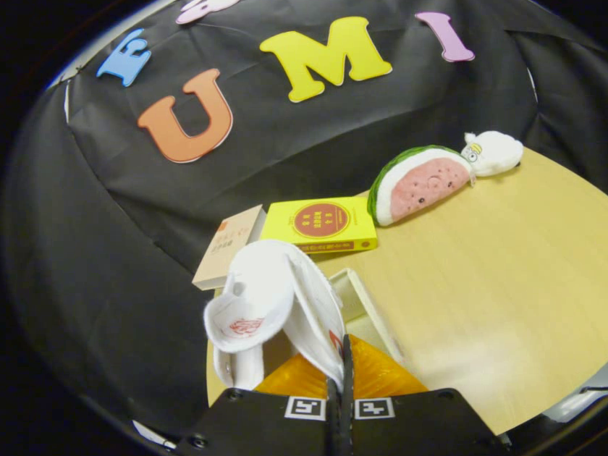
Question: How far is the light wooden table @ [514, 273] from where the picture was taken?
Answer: 0.283 m.

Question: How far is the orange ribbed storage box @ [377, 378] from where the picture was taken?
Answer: 0.083 m.

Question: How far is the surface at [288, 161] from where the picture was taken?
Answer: 0.736 m.

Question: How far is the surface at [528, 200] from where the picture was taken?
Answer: 0.369 m.

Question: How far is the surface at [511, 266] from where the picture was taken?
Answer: 0.299 m.

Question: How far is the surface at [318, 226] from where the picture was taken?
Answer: 0.539 m.

